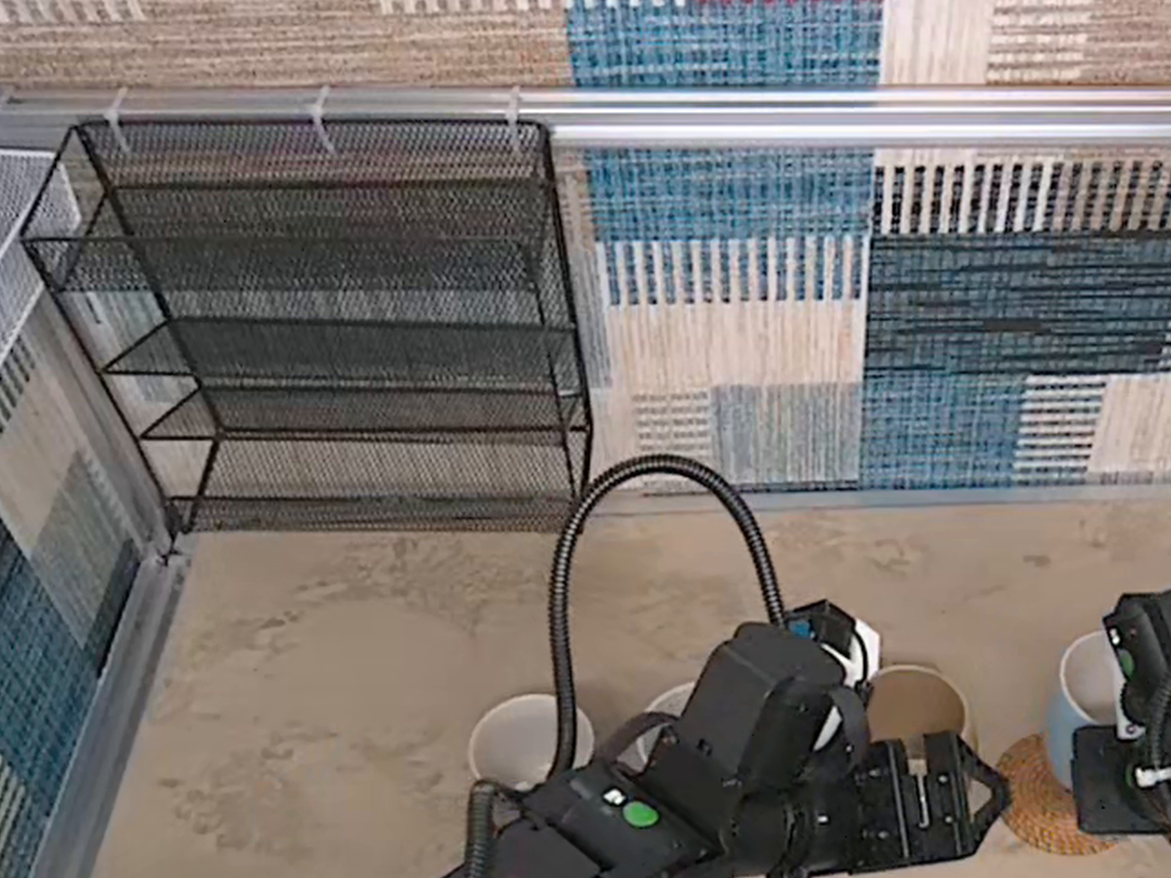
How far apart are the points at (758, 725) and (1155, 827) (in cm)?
32.8
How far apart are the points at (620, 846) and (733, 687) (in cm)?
8.8
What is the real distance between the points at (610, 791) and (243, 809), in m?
0.536
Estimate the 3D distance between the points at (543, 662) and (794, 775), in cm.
14.3
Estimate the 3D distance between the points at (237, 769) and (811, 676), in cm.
60.7
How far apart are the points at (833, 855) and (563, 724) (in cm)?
15.3
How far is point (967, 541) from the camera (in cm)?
119.8
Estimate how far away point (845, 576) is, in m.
1.183
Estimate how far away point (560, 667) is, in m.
0.694
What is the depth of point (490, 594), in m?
1.169
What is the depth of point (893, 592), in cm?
116.8
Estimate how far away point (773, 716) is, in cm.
62.7
